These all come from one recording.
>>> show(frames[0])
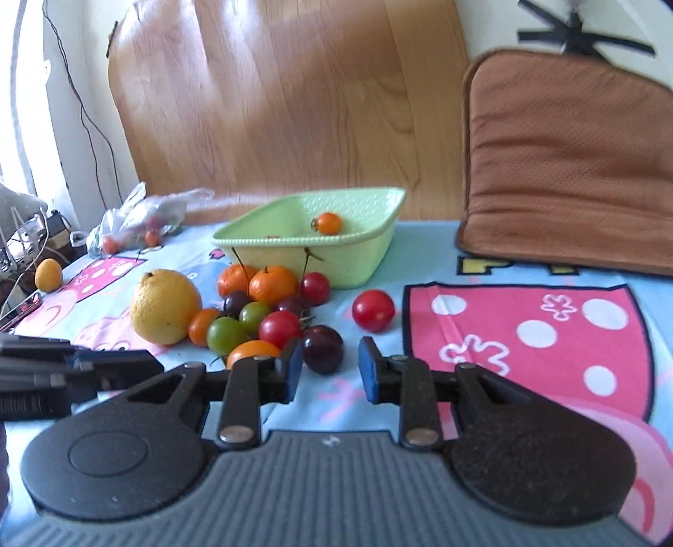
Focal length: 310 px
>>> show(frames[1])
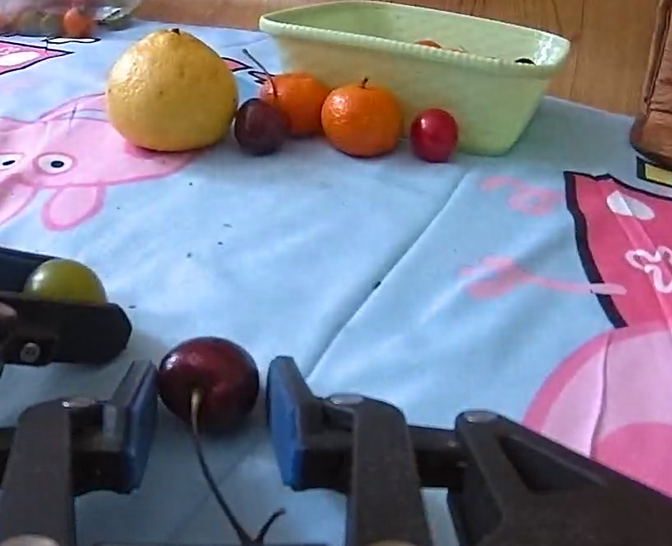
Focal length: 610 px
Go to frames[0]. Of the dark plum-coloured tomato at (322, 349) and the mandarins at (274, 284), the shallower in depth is the dark plum-coloured tomato.
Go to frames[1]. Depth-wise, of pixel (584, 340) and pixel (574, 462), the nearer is pixel (574, 462).
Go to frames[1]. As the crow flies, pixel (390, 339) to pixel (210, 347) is 0.052 meters.
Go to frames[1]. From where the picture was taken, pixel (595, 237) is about 0.203 meters away.
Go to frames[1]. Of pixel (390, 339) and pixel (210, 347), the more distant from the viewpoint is pixel (390, 339).
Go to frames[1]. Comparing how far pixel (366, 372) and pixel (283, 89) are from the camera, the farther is pixel (283, 89).
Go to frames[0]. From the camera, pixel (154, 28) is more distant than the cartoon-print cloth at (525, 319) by 0.187 meters.
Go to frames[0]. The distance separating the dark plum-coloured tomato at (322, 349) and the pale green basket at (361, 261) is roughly 0.076 meters.
